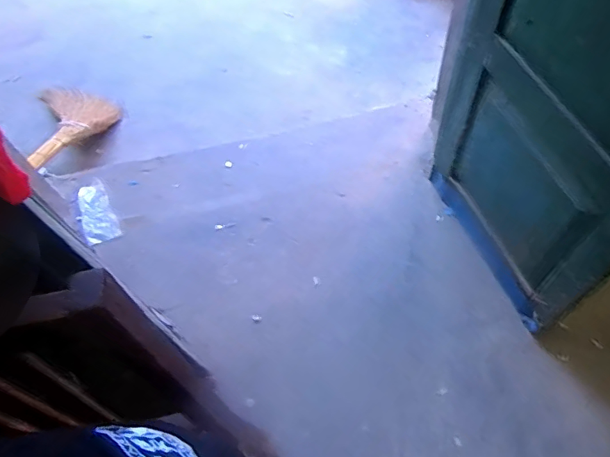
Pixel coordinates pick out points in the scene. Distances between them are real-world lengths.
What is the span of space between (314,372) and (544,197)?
0.668 meters

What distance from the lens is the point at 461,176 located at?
1192 mm

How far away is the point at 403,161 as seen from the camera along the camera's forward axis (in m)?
1.444

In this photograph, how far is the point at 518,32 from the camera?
80.9 centimetres

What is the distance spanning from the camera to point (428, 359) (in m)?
1.128

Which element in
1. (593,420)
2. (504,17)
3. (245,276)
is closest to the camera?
(504,17)

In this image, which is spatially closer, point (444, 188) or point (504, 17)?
point (504, 17)

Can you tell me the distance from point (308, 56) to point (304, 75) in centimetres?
16.2

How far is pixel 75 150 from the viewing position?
1.748 meters

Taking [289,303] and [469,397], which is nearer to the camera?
[469,397]

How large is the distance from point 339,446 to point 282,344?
28.2 cm

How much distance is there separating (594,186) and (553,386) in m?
0.539

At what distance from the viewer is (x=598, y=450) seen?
98.9cm

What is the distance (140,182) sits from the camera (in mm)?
1462

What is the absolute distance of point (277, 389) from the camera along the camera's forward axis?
3.632ft

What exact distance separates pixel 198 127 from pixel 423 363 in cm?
126.3

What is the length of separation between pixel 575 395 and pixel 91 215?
140.7cm

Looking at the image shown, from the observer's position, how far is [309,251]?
133.8 cm

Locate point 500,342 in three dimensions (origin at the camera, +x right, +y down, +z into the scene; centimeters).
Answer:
(49.6, 28.9, 112.7)

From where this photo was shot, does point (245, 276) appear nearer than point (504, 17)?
No

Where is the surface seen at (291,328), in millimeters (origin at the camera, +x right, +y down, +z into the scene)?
(-33, 263, 1208)

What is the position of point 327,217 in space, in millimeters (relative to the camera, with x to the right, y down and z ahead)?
(70, -34, 1387)

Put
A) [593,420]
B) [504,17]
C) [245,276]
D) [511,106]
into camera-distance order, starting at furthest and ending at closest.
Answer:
1. [245,276]
2. [593,420]
3. [511,106]
4. [504,17]
